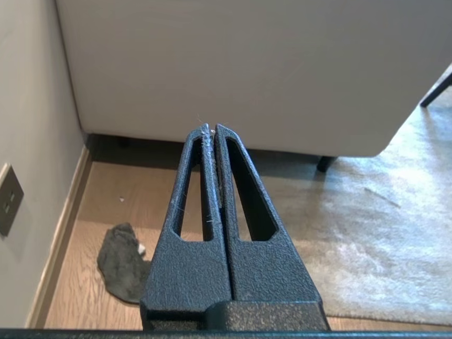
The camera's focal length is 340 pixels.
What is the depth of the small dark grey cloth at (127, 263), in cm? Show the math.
Actual size ≈ 9.8 cm
Edges: (103, 276), (141, 257)
Apparent size = √((141 − 103)² + (276 − 257)²) = 42 px
Depth = focal length × actual size / apparent size = 340 × 9.8 / 42 = 79.3 cm
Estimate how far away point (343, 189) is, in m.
1.07
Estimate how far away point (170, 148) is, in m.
1.13
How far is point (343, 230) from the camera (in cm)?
97.1
